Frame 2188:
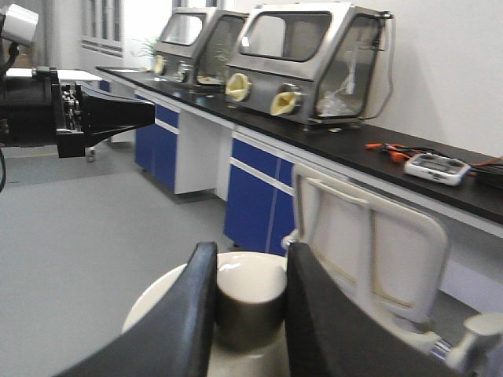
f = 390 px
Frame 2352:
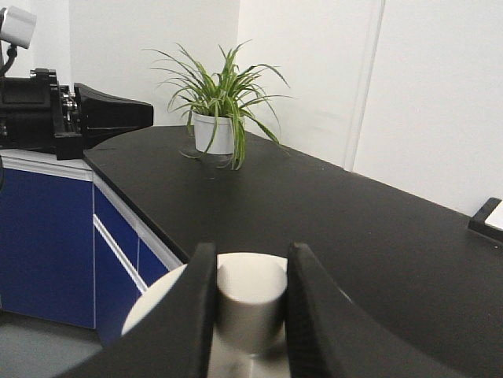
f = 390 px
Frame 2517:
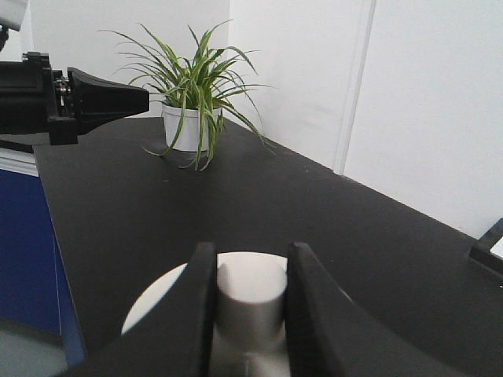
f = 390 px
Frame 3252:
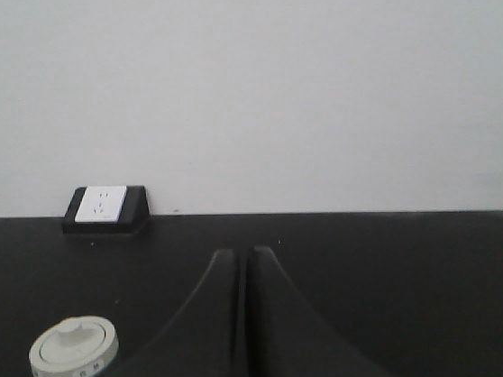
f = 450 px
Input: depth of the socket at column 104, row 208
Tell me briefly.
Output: 2.9 feet or so.
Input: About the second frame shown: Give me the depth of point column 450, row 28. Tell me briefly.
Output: I'd estimate 3.3 feet.
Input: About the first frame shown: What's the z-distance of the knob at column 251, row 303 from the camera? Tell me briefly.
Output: Roughly 0.3 feet.
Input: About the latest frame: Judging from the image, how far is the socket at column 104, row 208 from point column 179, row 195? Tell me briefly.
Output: Estimated: 0.5 feet.
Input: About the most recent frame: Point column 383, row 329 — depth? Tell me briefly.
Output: 1.8 feet from the camera.
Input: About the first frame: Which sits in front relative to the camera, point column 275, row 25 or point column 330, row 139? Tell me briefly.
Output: Pretty sure it's point column 330, row 139.
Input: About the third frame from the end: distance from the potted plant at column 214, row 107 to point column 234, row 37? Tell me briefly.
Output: Looks like 1.9 feet.
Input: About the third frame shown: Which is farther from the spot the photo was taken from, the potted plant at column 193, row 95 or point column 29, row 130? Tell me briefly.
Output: My answer is the potted plant at column 193, row 95.
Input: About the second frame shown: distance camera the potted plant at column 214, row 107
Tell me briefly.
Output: Close to 4.1 feet.
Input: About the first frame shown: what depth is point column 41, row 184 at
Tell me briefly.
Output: Roughly 9.4 feet from the viewpoint.
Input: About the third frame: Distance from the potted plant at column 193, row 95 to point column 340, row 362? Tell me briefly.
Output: They're about 3.5 feet apart.
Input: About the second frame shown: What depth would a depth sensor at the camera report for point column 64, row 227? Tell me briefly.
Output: 4.2 feet or so.
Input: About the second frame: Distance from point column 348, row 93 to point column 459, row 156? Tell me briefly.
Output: Somewhere around 1.3 feet.
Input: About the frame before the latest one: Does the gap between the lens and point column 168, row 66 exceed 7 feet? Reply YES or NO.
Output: NO
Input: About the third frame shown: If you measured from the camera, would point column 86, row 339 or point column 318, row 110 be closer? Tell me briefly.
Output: Point column 86, row 339, by the look of it.
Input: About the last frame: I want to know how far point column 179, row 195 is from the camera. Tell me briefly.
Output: It's about 3.0 feet away.
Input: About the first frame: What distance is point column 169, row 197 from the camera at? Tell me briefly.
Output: Its depth is about 9.3 feet.
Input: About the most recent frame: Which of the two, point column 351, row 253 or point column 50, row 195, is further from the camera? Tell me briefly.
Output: I think point column 50, row 195.
